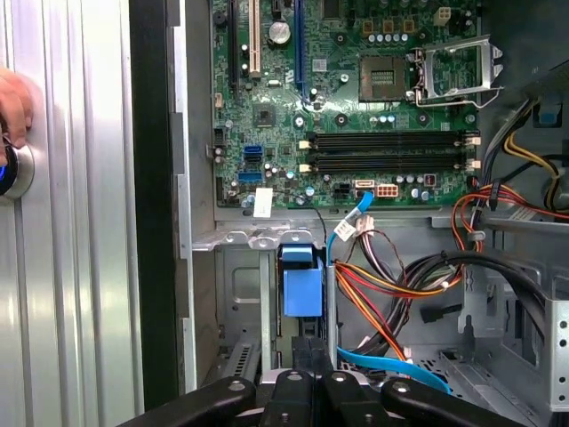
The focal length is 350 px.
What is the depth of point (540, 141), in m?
0.329
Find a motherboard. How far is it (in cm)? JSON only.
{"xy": [323, 124], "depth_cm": 32.7}
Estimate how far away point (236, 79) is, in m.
0.322
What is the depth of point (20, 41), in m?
0.350
